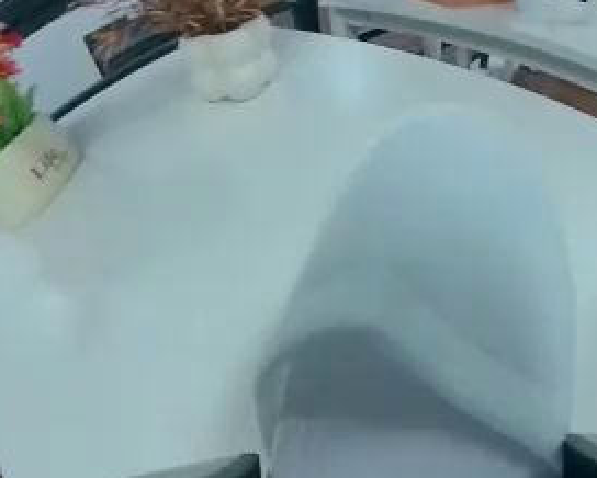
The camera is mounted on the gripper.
### Say the depth of the point at x=582, y=303. Give it in mm. Roughly is fine.
155

### How far is the point at x=148, y=255 from where the picture was taken, in mm? Roughly is fine.
277

### Judging by depth only, is the point at x=209, y=255 nearer to the viewer than the point at x=134, y=167? Yes or no?
Yes.

### I'm trying to figure out if the point at x=178, y=64 or the point at x=589, y=213 is closer to the camera. Which?
point at x=589, y=213

### Need depth of the point at x=172, y=417 from the camera. Give it in mm. Roughly is fine.
185

### Could you tell me how far apart the point at x=134, y=167 and the point at x=178, y=64 really are, in mm? Roughly is fine.
308

